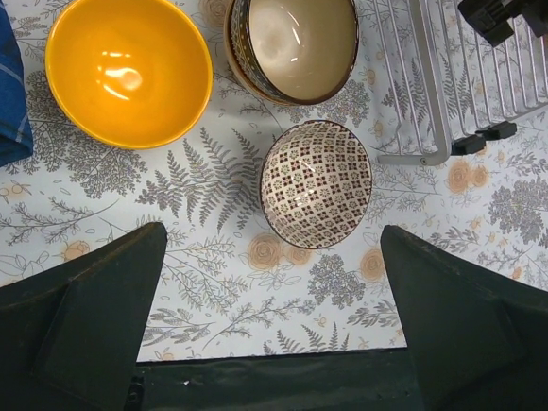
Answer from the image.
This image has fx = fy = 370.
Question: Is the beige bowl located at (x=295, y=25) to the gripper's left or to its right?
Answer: Right, as far as I can tell.

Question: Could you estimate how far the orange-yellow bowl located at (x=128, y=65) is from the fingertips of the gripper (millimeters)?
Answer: 214 mm away.

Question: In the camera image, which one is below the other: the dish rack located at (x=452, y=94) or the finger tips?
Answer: The finger tips appear below the dish rack located at (x=452, y=94) in the camera image.

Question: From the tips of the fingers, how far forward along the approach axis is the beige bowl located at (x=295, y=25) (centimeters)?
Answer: 22.8 cm.

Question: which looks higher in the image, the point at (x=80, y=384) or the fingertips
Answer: The fingertips are higher in the image.

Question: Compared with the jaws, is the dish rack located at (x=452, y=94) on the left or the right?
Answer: Pretty sure it's right.

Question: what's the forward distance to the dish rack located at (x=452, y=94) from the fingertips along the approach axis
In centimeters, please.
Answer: 31.2 cm or so.

